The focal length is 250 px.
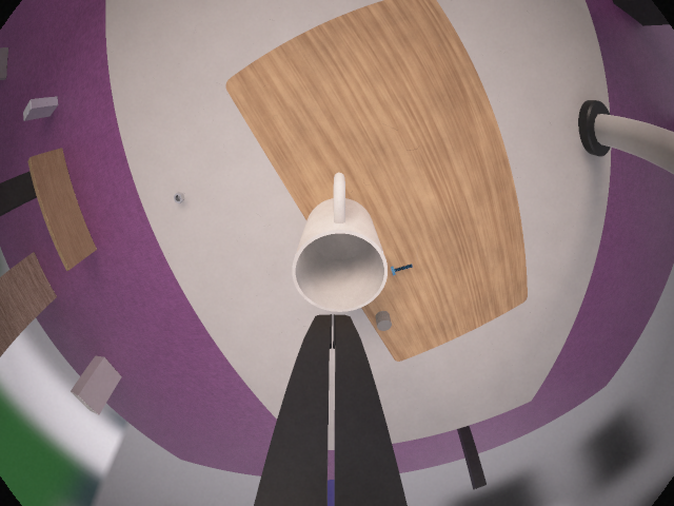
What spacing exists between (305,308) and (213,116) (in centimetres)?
28.2

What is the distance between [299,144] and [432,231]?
189 millimetres

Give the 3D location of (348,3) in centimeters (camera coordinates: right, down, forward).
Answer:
(1.2, -27.0, 17.6)

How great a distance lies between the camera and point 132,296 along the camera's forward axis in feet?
4.02

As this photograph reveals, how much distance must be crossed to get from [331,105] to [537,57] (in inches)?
11.55

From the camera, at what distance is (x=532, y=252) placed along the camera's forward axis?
1.019 feet

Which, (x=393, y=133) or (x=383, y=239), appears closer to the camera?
(x=393, y=133)

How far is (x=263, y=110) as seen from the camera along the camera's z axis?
235mm

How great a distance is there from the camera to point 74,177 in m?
0.86

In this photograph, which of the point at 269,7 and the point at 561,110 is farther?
the point at 561,110

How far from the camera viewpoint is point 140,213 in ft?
3.22

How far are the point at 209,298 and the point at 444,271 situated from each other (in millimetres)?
351

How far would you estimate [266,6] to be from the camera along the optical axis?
17.5cm

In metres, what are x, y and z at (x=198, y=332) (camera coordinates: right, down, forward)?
(-0.849, 0.487, 1.327)

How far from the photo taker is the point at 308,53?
0.21m

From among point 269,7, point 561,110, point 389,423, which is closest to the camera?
point 269,7

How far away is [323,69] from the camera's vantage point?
0.705 ft
